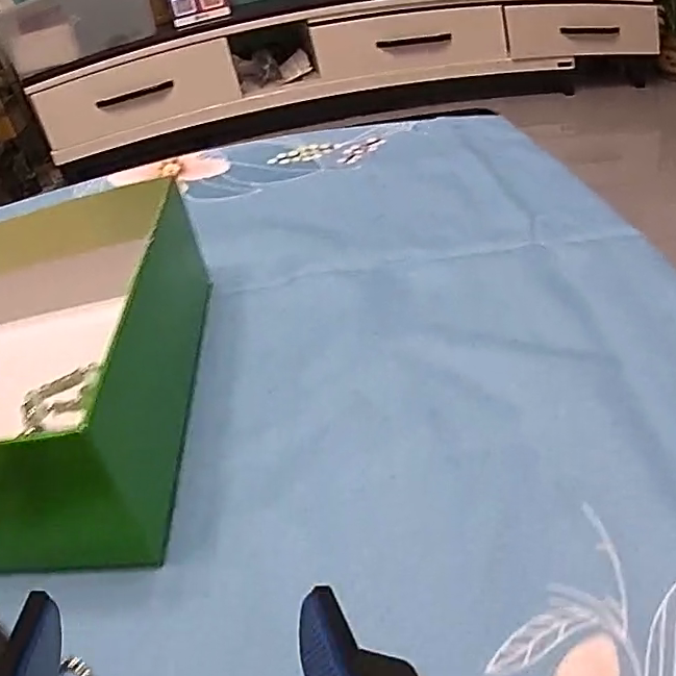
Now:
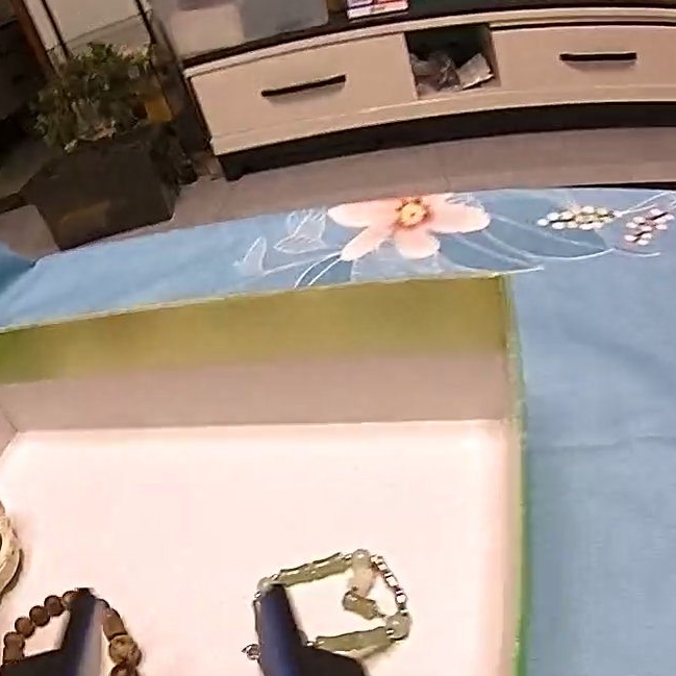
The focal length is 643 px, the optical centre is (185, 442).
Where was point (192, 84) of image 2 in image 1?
[32, 102]
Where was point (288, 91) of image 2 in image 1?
[120, 100]
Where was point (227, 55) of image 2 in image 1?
[64, 71]
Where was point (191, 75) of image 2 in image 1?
[31, 93]
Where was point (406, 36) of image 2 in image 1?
[229, 40]
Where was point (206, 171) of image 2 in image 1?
[49, 182]
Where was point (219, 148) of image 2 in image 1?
[59, 159]
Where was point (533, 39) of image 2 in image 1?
[350, 30]
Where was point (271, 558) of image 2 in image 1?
[37, 384]
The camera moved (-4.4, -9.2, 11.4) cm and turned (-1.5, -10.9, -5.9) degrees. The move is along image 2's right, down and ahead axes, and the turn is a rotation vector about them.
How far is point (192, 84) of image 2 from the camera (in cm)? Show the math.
Match in image 1: (32, 102)
Lens distortion: too large to triangulate
Depth ≈ 157.8 cm
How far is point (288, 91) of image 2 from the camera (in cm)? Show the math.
Match in image 1: (120, 100)
Lens distortion: too large to triangulate
Depth ≈ 153.5 cm
